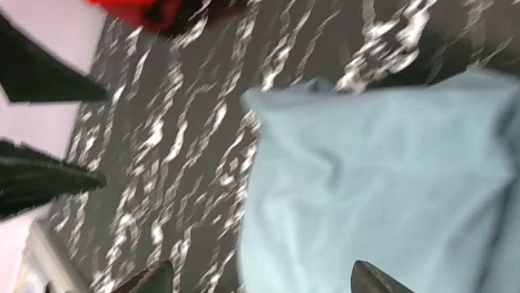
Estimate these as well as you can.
Q: How far ahead of the fingertips, in the direction they point, is the cloth located at (441, 184), in centimeters? Round it.
A: 13cm.
Q: teleop check: sideways distance from claw to the cloth located at (441, 184), in centimeters? Round it.
A: Right 13cm.
